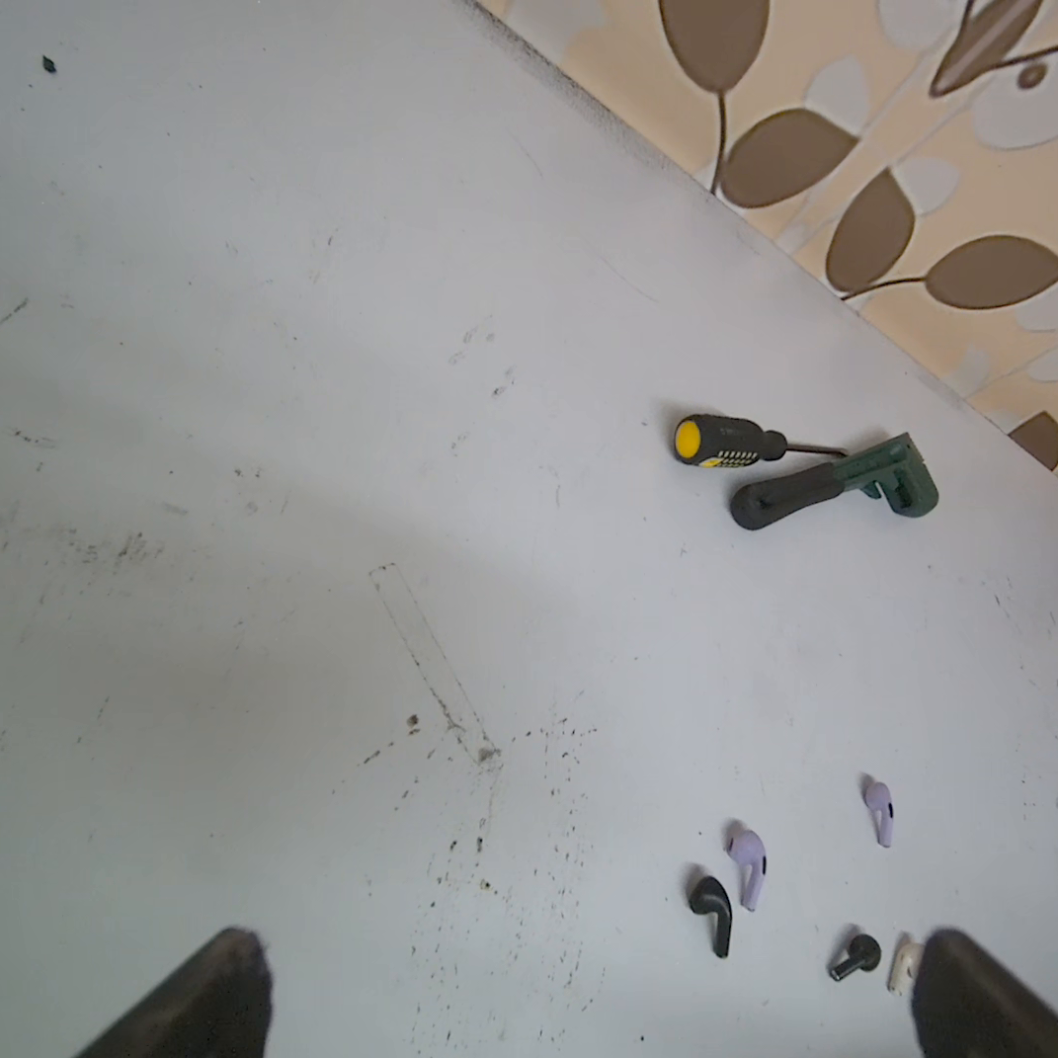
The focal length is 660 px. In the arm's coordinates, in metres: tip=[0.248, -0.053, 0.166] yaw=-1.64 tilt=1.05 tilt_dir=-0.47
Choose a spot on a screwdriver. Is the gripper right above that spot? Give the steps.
Screwdriver: pixel (726, 442)
Going straight down, the gripper lands at: (312, 957)
Gap right in the picture ≈ 0.176 m
Gap up in the picture ≈ 0.243 m
Picture right, in the arm's axes = (cos(yaw), sin(yaw)) = (cos(-1.64), sin(-1.64)) = (-0.069, -0.998)
Picture up, in the arm's axes = (-sin(yaw), cos(yaw)) = (0.998, -0.069)
Move = gap right * picture right + gap up * picture up = 0.176 * (-0.069, -0.998) + 0.243 * (0.998, -0.069) = (0.230, -0.192) m
Goal = tip + move = (0.248, -0.053) + (0.230, -0.192) = (0.478, -0.245) m
Distance to move = sqrt(0.230^2 + (-0.192)^2) = 0.300 m
Lined up (within 0.02 m)? 0.300 >= 0.02, so no
